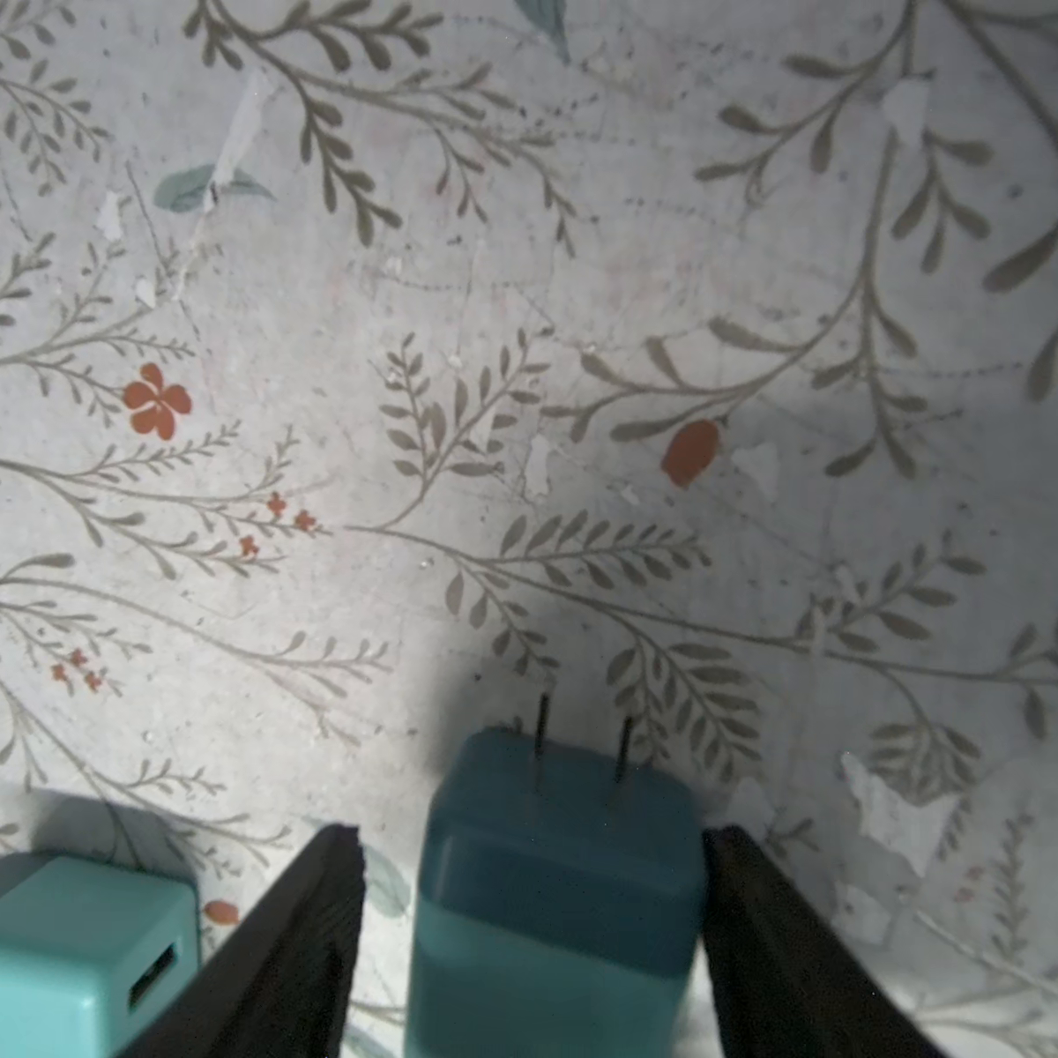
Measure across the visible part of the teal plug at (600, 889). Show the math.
Real size: about 4.1 cm
Edge pixels: (420, 873), (704, 899)
Apparent size = sqrt((704 - 420)^2 + (899 - 873)^2) = 285 px
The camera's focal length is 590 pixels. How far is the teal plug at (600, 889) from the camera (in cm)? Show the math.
Distance = focal length * real size / apparent size = 590 * 4.1 / 285 = 8.5 cm
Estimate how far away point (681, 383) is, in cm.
9.7
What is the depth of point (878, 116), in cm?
8.8
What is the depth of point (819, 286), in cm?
9.2
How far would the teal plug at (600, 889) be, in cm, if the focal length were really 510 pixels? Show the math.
Distance = focal length * real size / apparent size = 510 * 4.1 / 285 = 7.3 cm
